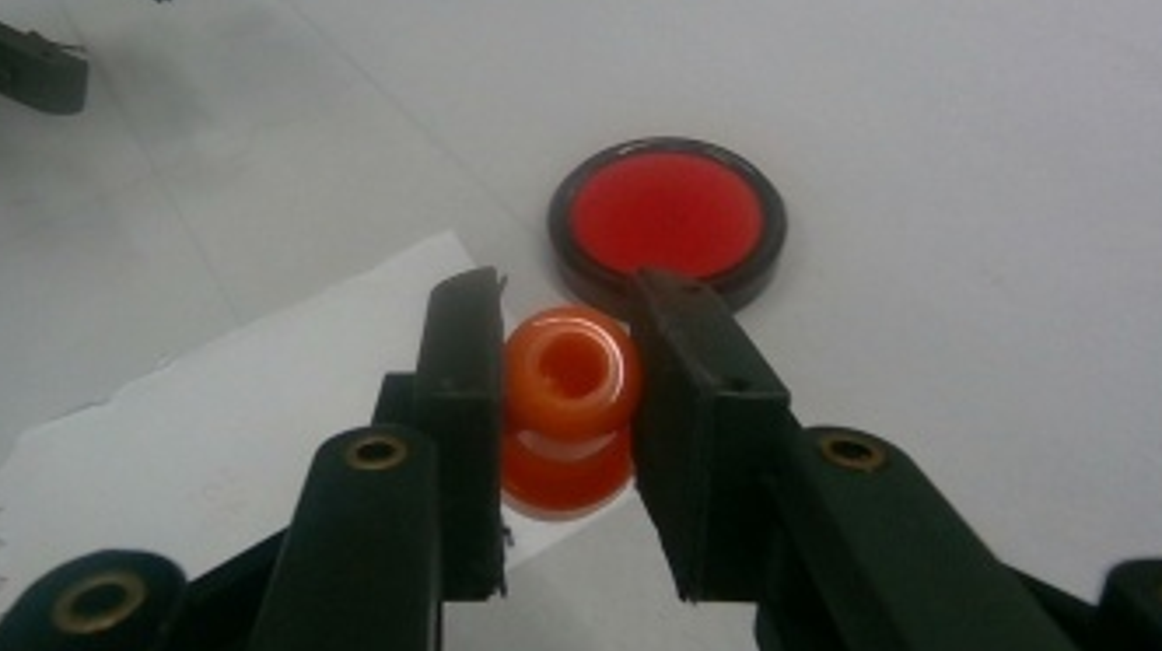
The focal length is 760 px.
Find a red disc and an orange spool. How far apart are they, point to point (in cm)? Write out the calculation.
Red disc: at (666, 218), depth ~ 22.4 cm
Orange spool: at (568, 404), depth ~ 9.2 cm
Difference across the image ~ 5.3 cm
Depth difference = 22.4 - 9.2 = 13.2 cm
Distance = sqrt(difference across the image**2 + depth difference**2) = sqrt(5.3**2 + 13.2**2) = 14.2 cm
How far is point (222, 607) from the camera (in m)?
0.063
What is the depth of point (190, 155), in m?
0.295
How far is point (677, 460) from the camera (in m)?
0.080
